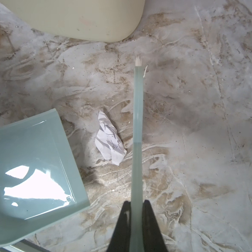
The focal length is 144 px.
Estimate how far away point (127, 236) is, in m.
0.063
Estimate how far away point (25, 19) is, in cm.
18.1
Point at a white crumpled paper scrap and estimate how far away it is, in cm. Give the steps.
Position in the image: (109, 139)
Opposite edges: (98, 120), (118, 164)
Size in pixels = sqrt((118 - 98)^2 + (164 - 120)^2) = 48 px
True size: about 7.2 cm
Depth = focal length * true size / size in pixels = 144 * 7.2 / 48 = 21.6 cm
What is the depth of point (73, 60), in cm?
22.0
